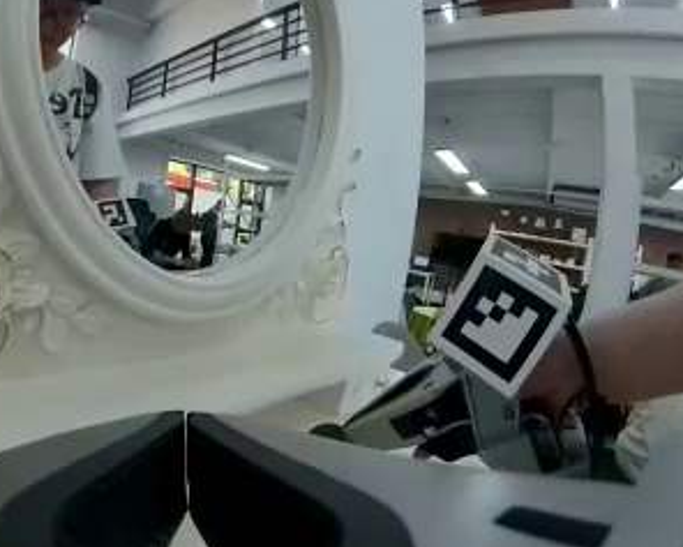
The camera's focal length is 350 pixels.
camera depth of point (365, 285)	0.84 m
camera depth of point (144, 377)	0.31 m
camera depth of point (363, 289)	0.83 m
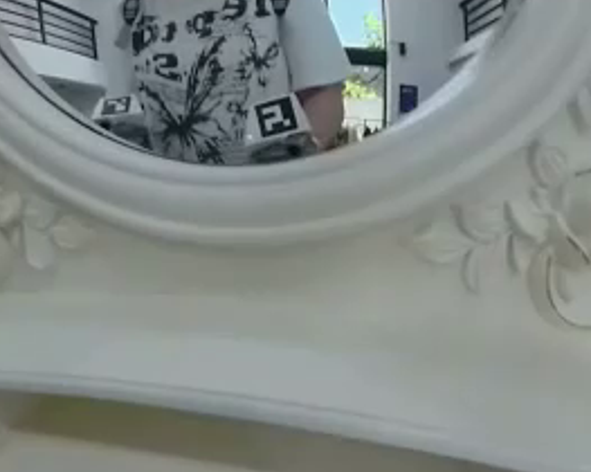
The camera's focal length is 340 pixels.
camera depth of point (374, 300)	0.26 m
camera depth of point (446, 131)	0.23 m
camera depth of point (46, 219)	0.24 m
